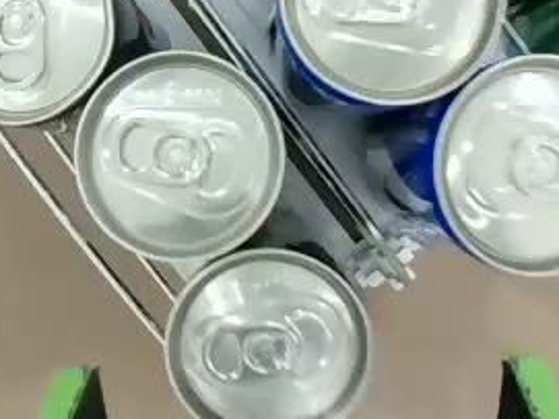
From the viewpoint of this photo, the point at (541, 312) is 314mm away.
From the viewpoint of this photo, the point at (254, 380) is 187mm away.
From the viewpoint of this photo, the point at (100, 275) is 309mm away.
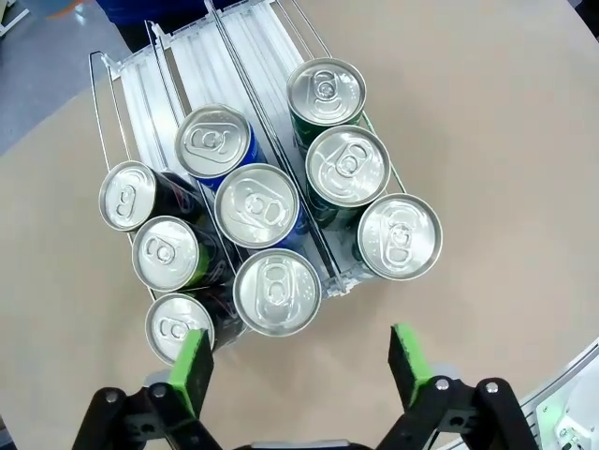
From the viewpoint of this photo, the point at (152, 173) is 225mm away.
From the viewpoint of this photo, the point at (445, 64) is 350mm away.
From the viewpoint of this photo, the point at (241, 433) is 319mm away.
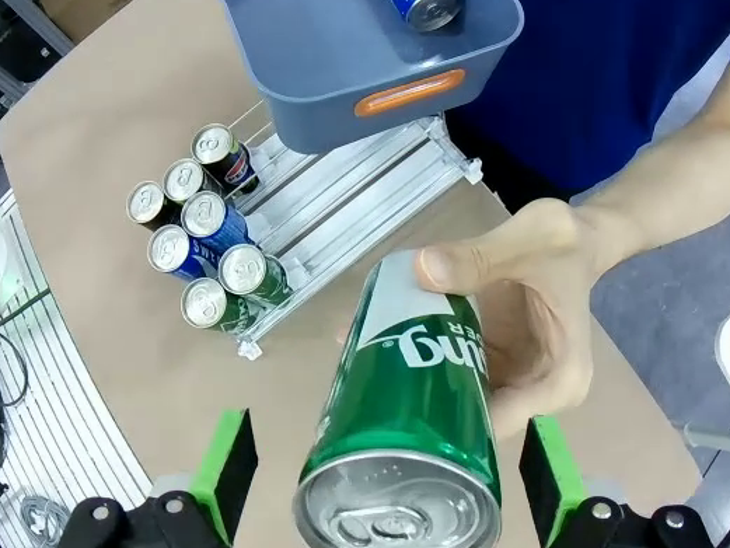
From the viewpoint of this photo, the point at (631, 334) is 1415mm away.
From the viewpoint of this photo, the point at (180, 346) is 642mm away.
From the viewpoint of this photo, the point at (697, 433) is 912mm away.
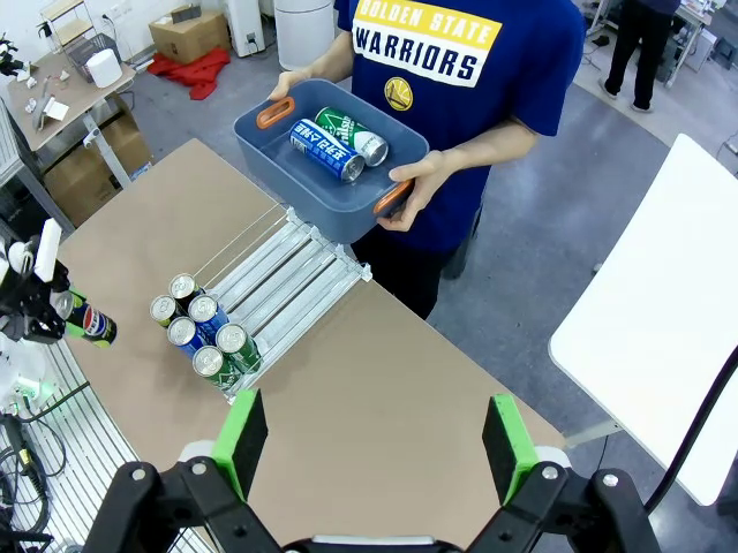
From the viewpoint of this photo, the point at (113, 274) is 859mm away.
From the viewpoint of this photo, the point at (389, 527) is 634mm away.
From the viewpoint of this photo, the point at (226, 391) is 712mm away.
